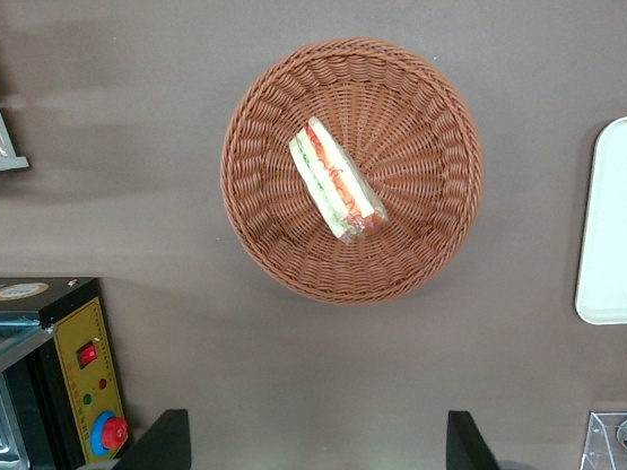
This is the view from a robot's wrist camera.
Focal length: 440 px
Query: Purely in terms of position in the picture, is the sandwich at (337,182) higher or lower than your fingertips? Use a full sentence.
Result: In the picture, the sandwich at (337,182) appears higher than the fingertips.
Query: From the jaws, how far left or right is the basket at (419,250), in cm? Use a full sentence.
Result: Laterally, the basket at (419,250) lies away from the gripper tips by 9.5cm to the right.
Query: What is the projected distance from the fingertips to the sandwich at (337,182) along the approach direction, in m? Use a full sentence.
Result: In the gripper's forward direction, the gap from the tips to the sandwich at (337,182) measures 0.305m.
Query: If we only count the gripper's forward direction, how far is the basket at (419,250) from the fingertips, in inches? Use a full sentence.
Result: Along where the gripper points, the separation between its tips and the basket at (419,250) is 15.2in.
